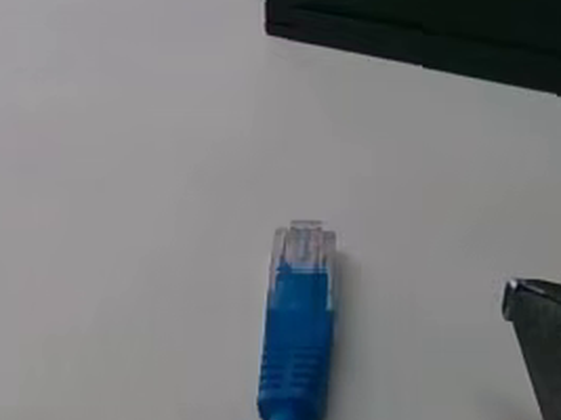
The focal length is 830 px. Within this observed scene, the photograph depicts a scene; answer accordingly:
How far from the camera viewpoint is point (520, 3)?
194 mm

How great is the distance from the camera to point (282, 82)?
20.8 centimetres

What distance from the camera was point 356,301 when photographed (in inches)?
5.93

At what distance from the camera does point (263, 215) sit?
0.558 ft

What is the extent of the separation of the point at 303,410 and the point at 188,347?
2.4 centimetres

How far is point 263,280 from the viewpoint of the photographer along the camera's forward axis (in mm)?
155

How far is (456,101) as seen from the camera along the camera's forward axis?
200 mm

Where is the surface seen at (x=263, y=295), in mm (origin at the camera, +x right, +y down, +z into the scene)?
(-3, 16, 152)

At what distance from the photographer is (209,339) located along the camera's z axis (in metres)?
0.14

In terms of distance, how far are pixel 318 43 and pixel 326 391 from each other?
111 millimetres

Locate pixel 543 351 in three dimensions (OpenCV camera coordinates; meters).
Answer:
(0.030, 0.016, 0.100)

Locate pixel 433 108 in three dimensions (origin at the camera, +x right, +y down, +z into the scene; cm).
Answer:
(3.4, -2.3, 19.9)

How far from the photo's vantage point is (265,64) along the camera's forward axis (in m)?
0.21

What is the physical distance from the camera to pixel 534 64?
0.657 feet
